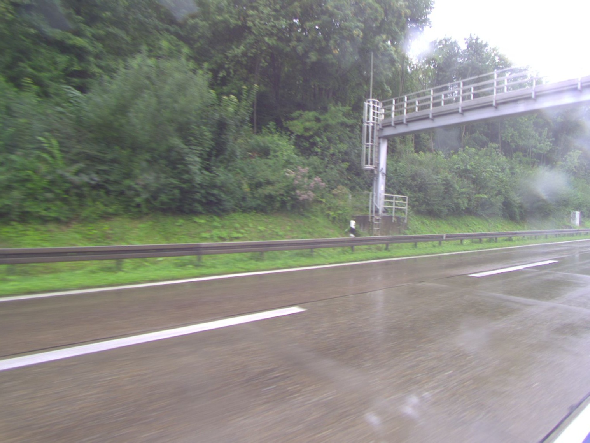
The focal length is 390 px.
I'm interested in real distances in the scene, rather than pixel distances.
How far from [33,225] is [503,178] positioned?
32031 millimetres

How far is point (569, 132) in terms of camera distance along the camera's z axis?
2328 inches

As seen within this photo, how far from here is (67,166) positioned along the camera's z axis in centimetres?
1255

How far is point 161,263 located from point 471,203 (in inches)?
919

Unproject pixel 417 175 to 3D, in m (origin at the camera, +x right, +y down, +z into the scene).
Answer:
(8.08, -2.89, 25.12)

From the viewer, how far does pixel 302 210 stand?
728 inches

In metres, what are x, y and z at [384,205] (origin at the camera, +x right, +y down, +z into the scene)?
(4.80, -0.83, 20.59)

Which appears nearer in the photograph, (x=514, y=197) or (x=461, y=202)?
(x=461, y=202)

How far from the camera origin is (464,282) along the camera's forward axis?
28.6 ft

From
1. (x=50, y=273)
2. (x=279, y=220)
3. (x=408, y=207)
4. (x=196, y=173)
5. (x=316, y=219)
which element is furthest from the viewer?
(x=408, y=207)

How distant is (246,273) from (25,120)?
8.53 metres

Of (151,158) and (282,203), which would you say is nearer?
(151,158)

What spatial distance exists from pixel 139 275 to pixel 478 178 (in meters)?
28.7

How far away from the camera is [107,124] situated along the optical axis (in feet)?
43.7

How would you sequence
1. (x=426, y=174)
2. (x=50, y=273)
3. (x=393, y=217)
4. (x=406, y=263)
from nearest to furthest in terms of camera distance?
(x=50, y=273), (x=406, y=263), (x=393, y=217), (x=426, y=174)

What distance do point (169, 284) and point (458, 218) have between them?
2339 centimetres

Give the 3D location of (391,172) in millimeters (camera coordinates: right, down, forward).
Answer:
(6038, -2964, 23870)

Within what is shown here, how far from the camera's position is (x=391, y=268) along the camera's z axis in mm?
10955

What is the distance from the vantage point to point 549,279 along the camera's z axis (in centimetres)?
901

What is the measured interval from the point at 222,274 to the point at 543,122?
211 feet

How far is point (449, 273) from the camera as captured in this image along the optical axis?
32.6 feet

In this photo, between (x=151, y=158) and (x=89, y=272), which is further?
(x=151, y=158)

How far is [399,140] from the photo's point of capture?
89.5ft
